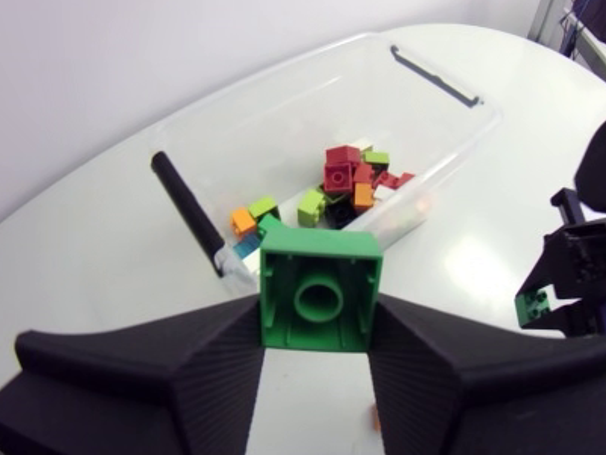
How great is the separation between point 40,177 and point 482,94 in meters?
0.660

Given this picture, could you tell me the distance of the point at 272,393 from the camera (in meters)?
0.319

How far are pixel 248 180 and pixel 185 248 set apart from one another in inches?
4.82

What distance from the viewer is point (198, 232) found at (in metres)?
0.210

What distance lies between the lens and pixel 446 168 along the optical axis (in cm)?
23.9

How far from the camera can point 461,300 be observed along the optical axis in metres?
0.359

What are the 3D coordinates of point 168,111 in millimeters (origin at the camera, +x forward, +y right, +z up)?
(551, -241, 204)

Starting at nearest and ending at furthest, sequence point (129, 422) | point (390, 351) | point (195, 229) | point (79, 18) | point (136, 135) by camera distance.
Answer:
1. point (129, 422)
2. point (390, 351)
3. point (195, 229)
4. point (79, 18)
5. point (136, 135)

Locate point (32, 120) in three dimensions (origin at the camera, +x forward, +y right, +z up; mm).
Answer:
(387, -419, 157)

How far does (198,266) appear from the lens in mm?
397

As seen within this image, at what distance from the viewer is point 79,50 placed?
1.203 ft

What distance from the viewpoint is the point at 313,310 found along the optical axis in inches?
4.03

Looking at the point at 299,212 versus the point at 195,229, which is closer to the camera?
the point at 195,229

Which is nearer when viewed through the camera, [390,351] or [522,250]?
[390,351]

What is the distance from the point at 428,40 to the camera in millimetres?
661

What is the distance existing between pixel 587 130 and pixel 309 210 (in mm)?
613

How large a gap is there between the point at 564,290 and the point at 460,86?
0.219 meters

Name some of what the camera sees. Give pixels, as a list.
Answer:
- green one-hole brick (318, 286)
